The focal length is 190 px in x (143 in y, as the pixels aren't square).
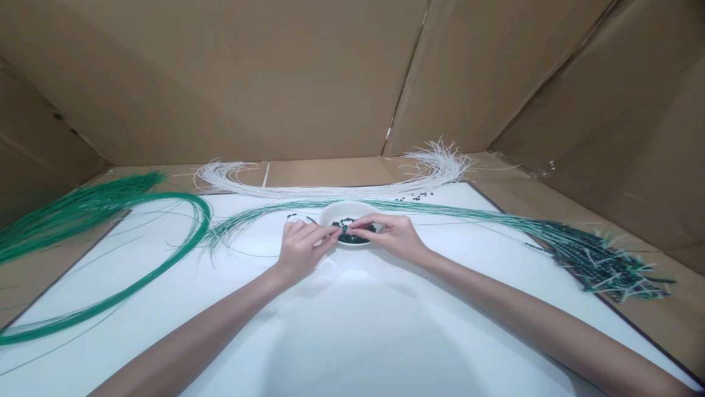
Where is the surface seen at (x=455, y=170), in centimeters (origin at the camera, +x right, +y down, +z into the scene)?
(25.0, -9.3, 52.5)

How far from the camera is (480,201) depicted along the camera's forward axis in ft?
1.581

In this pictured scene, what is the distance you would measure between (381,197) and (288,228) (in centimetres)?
24.7

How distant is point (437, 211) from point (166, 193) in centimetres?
61.0

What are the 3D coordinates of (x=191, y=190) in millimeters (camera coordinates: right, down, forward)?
(-384, -23, 402)

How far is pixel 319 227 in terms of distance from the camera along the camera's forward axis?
0.263 m

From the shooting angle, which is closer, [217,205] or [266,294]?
[266,294]

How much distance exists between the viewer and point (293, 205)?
40.6cm

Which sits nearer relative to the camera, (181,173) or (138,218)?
(138,218)

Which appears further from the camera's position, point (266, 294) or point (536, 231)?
point (536, 231)

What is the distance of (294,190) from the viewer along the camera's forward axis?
0.426 meters

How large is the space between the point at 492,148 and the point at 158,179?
0.982m

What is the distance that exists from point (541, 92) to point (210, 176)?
2.805 ft

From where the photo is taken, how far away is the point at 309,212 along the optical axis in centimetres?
38.4

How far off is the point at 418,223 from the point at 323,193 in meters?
0.209

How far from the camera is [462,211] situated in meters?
0.448

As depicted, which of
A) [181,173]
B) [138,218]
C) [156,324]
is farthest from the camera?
[181,173]

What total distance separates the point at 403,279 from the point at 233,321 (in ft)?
0.754

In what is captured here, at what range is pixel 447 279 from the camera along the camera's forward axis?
268 mm

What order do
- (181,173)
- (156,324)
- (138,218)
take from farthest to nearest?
(181,173), (138,218), (156,324)

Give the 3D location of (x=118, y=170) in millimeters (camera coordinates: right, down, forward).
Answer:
(-648, -100, 429)

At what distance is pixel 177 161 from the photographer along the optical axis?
1075 mm

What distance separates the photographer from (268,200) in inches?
15.89
